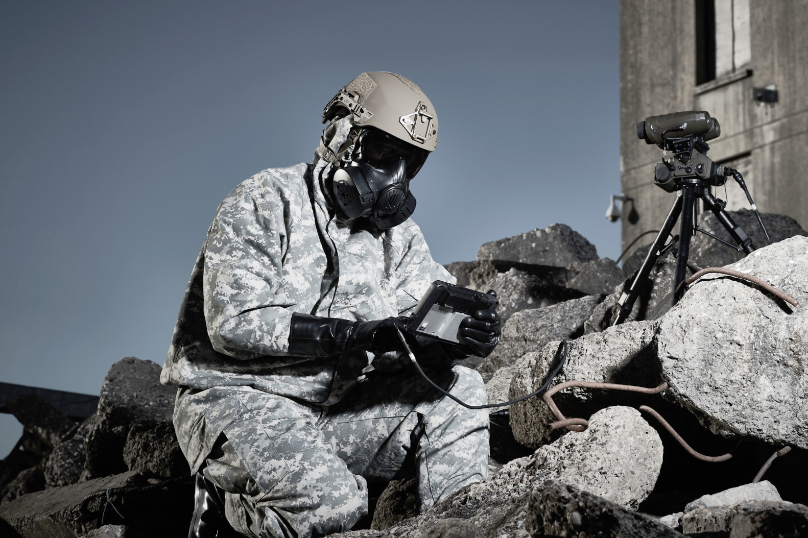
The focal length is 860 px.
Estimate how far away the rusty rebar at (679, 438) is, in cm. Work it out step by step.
Edges: (639, 408), (728, 459)
True span: about 35.2 cm
Apparent span = sqrt((728 - 639)^2 + (459 - 408)^2) = 103 px
Depth = focal length * true span / apparent span = 860 * 35.2 / 103 = 293.9 cm
